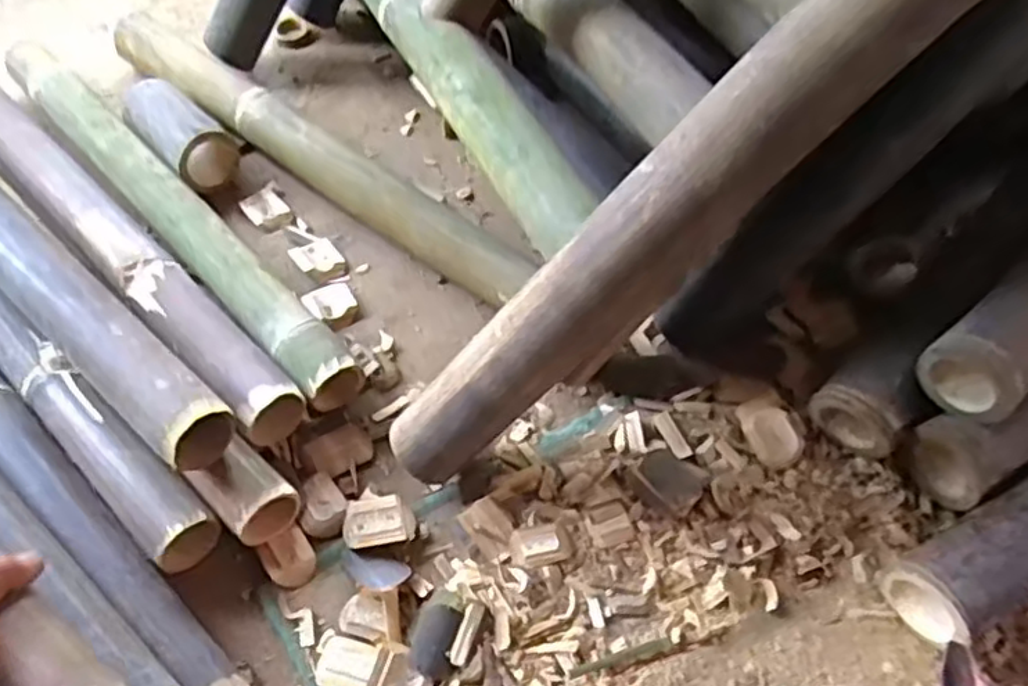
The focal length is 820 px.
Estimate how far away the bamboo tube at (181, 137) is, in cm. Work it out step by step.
Endpoints: (130, 85), (232, 180)
True span ≈ 16.0 cm
Span in the image = √((232 - 130)² + (180 - 85)²) = 139 px
Distance = focal length · true span / span in the image = 820 · 16.0 / 139 = 94.4 cm
